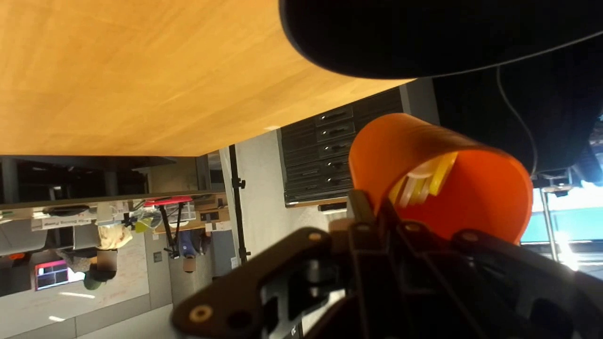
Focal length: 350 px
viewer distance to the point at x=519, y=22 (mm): 177
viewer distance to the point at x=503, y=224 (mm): 177
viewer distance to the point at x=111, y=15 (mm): 211
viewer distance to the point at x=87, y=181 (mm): 2591
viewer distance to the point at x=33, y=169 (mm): 2403
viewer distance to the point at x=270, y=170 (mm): 1990
